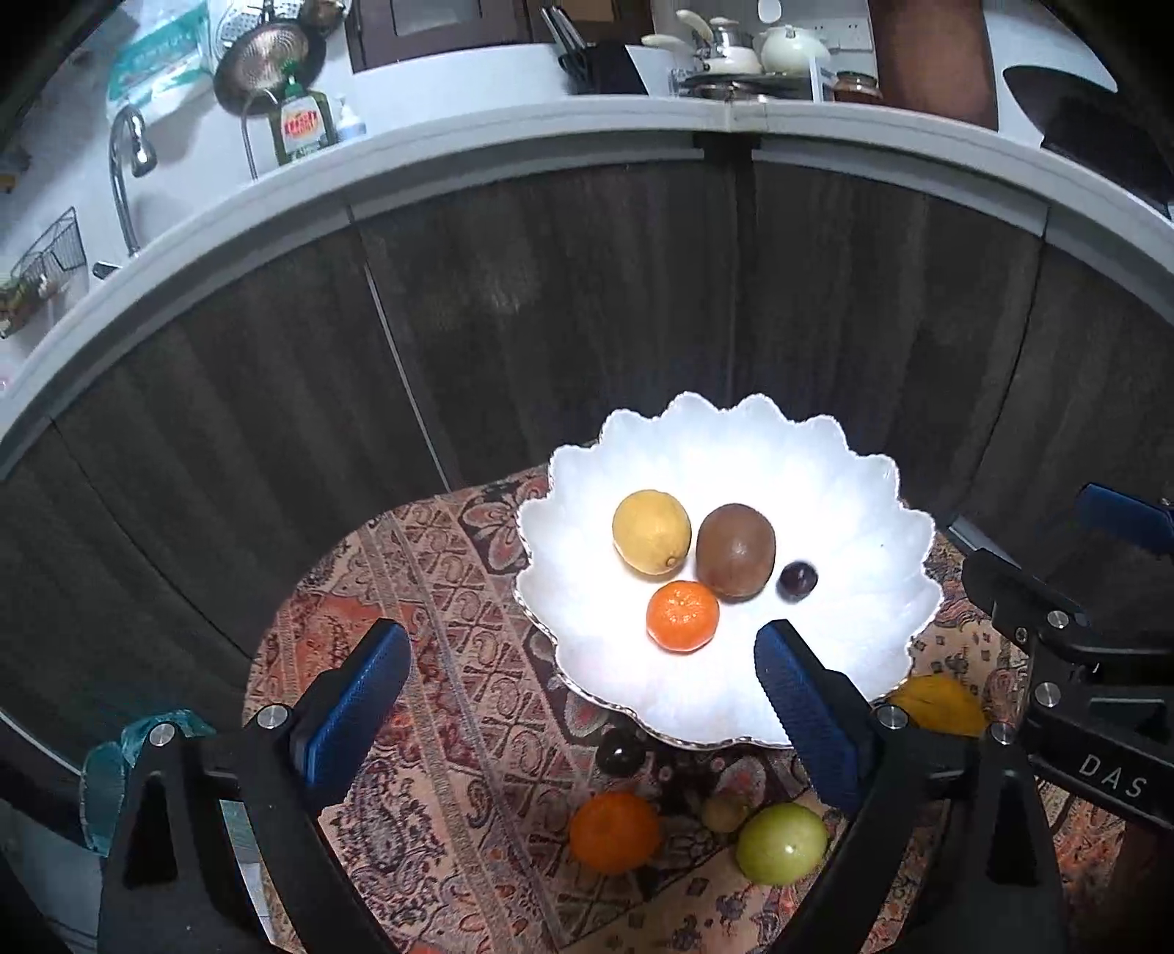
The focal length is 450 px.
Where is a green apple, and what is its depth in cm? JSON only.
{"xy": [782, 845], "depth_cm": 15.3}
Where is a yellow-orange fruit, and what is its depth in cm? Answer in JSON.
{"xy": [940, 703], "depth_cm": 18.5}
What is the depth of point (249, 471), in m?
0.383
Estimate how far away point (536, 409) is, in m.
0.522
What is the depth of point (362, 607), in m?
0.334
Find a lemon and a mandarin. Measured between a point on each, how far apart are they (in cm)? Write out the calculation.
Lemon: at (651, 530), depth ≈ 29.3 cm
Mandarin: at (683, 615), depth ≈ 25.9 cm
Offset across the image ≈ 5.1 cm
Depth offset = 29.3 − 25.9 = 3.4 cm
Straight-line distance = √(offset across the image² + depth offset²) = √(5.1² + 3.4²) = 6.1 cm
